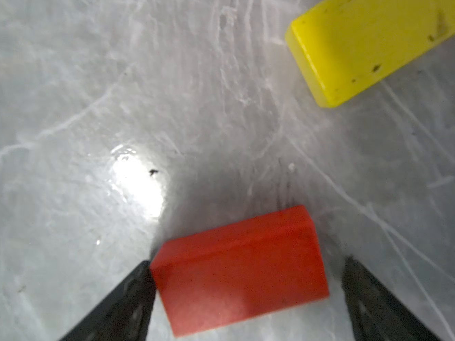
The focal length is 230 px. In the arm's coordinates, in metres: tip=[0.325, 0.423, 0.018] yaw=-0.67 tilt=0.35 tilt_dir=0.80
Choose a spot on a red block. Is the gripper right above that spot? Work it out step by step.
Red block: at (244, 269)
Spot straight below the gripper: (240, 275)
Gap right in the image ≈ 0.001 m
Gap up in the image ≈ 0.011 m
Image right, in the arm's axes = (cos(yaw), sin(yaw)) = (cos(-0.67), sin(-0.67)) = (0.784, -0.621)
Image up, in the arm's axes = (-sin(yaw), cos(yaw)) = (0.621, 0.784)
Move = gap right · image right + gap up · image up = 0.001 · (0.784, -0.621) + 0.011 · (0.621, 0.784) = (0.008, 0.008) m
Goal = tip + move = (0.325, 0.423) + (0.008, 0.008) = (0.333, 0.431) m
Length of the move = √(0.008² + 0.008²) = 0.011 m
Lined up (within 0.02 m)? 0.011 < 0.02, so yes
